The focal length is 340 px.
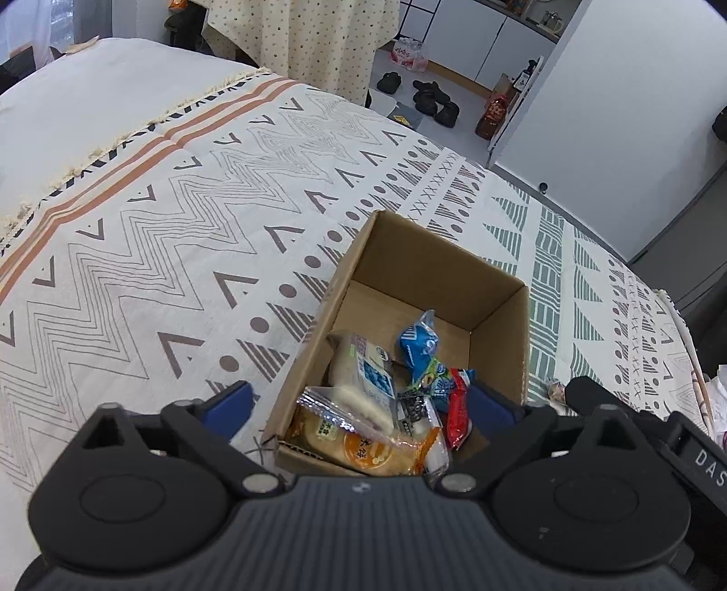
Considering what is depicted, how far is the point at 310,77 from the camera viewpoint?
69.6cm

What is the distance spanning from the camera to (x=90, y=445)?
2.43 inches

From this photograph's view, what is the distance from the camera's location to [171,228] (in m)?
0.32

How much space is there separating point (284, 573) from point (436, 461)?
0.20 metres

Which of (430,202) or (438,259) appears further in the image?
(430,202)

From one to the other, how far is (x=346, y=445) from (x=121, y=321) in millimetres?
228

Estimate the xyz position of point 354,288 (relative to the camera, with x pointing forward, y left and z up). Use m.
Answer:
(0.330, 0.005, 0.015)

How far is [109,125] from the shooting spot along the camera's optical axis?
0.39 meters

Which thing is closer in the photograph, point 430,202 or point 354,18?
point 430,202

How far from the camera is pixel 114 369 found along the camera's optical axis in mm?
230

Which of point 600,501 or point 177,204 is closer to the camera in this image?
point 600,501

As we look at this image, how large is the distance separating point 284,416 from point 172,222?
0.906 feet

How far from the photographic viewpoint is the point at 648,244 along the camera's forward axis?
121.6 cm

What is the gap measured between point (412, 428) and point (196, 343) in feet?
0.62

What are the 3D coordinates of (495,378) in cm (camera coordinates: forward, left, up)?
(25.9, -11.2, -6.2)

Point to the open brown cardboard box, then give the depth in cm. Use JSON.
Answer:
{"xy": [500, 338], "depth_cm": 28.0}

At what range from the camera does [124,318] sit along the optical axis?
254 mm

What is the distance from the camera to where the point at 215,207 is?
0.35 meters

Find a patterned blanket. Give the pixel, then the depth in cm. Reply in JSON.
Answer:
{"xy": [182, 236], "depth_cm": 31.9}
